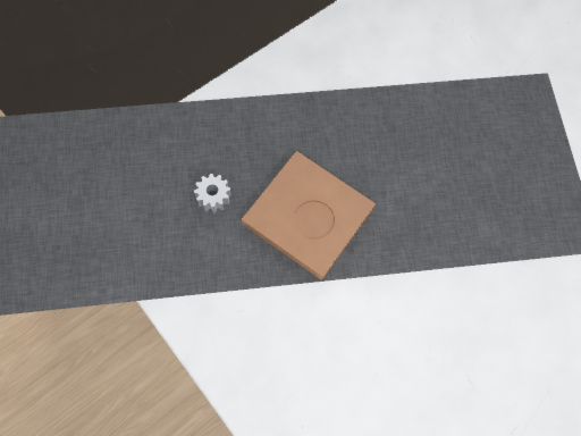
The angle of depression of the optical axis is 70°.
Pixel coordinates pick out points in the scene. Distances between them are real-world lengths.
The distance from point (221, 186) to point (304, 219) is 95 millimetres.
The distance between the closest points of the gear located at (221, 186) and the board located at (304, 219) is 25 millimetres.
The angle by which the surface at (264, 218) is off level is 0°.
